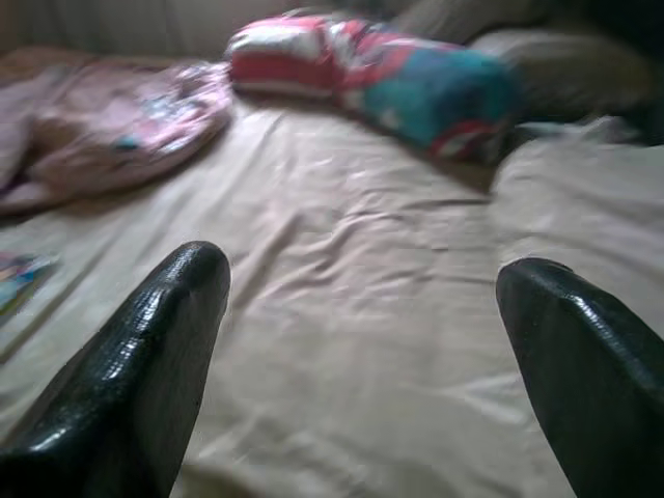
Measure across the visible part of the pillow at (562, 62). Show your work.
Physical size ≈ 19.5 cm
Edge pixels: (562, 30), (562, 118)
Apparent size = 118 − 30 = 88 px
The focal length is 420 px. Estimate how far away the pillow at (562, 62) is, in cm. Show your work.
Depth = focal length × physical size / apparent size = 420 × 19.5 / 88 = 93.1 cm
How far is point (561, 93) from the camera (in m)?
0.892
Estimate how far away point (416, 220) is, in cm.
70.2
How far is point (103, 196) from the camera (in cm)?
79.1
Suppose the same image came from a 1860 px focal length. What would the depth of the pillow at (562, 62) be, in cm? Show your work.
Depth = focal length × physical size / apparent size = 1860 × 19.5 / 88 = 412.2 cm
